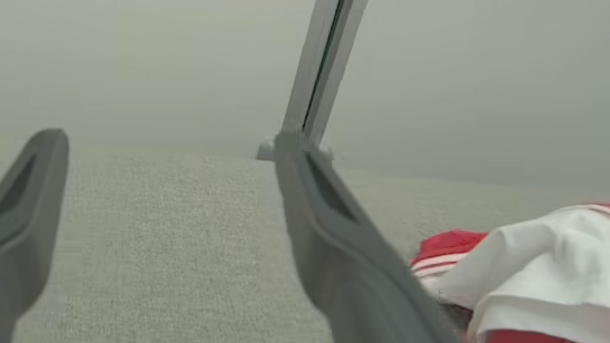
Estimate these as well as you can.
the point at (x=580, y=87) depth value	84.8 centimetres
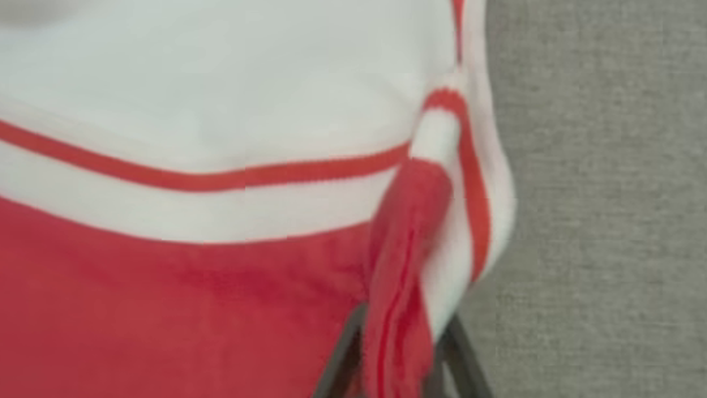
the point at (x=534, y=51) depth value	15.8 centimetres
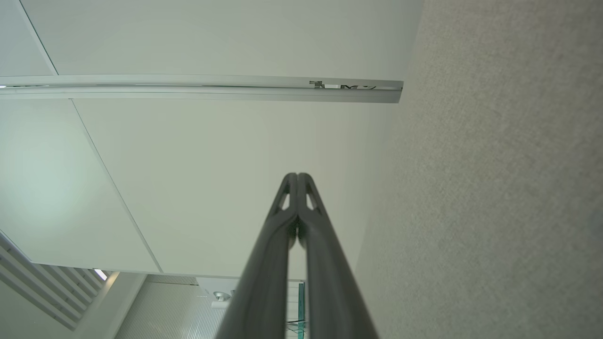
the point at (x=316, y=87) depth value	66.4 centimetres
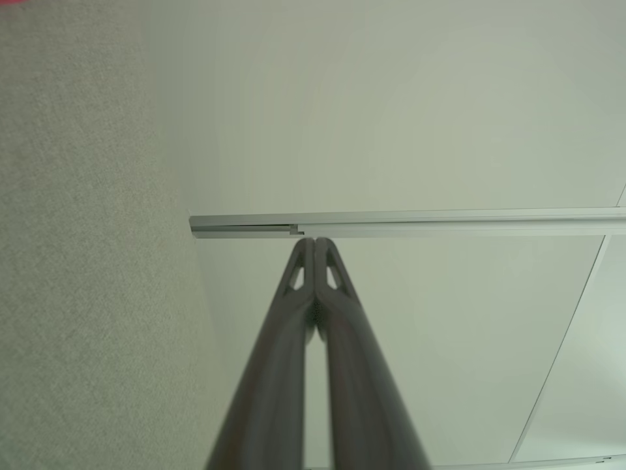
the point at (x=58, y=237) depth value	19.2 centimetres
